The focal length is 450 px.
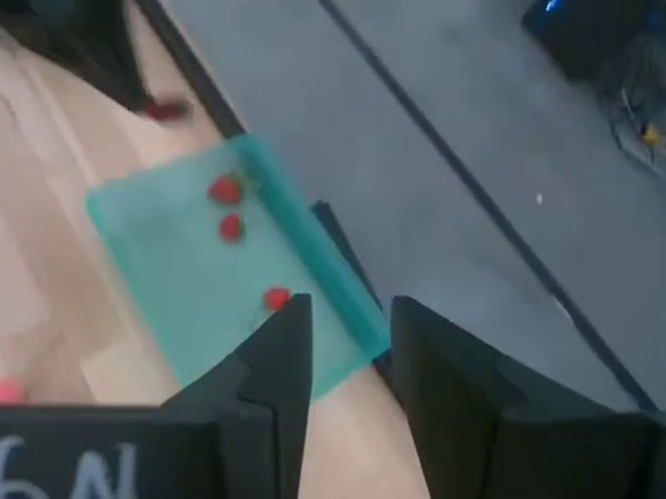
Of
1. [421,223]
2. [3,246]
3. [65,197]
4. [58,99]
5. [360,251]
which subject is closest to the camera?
[3,246]

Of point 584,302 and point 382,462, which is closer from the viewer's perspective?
point 382,462

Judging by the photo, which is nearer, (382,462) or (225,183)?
(382,462)

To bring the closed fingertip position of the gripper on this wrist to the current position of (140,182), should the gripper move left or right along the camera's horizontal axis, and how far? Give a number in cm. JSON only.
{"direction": "left", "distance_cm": 18.1}

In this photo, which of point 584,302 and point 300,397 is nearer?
point 300,397

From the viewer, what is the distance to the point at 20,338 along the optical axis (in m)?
0.365

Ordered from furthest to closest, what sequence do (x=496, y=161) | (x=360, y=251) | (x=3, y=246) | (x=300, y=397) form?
1. (x=496, y=161)
2. (x=360, y=251)
3. (x=3, y=246)
4. (x=300, y=397)

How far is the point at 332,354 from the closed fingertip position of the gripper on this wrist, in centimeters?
36.4

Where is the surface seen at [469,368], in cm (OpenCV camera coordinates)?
(2.1, 1.8, 7.1)

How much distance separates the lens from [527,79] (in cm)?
245.8

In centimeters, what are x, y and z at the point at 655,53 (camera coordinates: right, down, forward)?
(178.8, -109.1, 259.9)

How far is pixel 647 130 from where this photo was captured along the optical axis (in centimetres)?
258.3

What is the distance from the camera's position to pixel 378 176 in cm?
178.1

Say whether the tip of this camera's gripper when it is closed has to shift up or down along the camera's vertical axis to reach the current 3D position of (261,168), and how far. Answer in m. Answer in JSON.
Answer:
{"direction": "up", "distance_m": 0.104}

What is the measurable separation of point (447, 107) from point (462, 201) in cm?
51.8

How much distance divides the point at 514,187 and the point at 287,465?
2157mm

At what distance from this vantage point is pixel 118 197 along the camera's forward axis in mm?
399

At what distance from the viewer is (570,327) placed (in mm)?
1816

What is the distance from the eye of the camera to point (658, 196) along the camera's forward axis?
7.924 ft

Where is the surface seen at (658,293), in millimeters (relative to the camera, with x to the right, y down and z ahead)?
(1456, 196, 2105)

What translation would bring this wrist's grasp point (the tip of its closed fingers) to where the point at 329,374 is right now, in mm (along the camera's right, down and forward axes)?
(-7, 106, 339)

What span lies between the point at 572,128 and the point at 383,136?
1.160 m

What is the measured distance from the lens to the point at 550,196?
83.33 inches

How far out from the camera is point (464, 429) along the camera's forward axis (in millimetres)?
69

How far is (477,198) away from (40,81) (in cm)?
173.2

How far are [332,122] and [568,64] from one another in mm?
1581

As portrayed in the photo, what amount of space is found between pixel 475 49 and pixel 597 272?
4.214 feet
